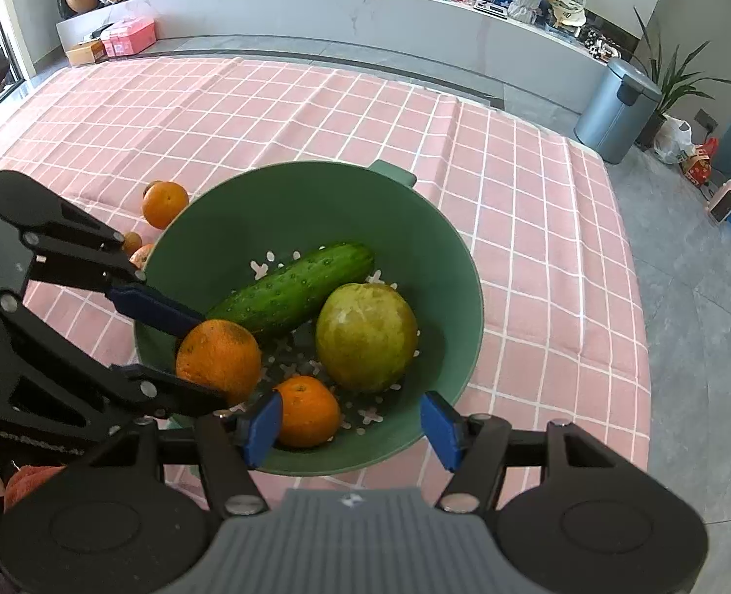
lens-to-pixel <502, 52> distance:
120.5 cm.
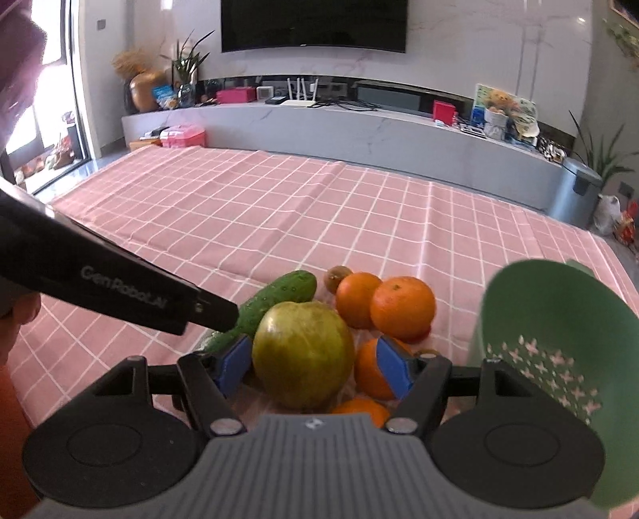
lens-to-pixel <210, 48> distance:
161.7 cm.
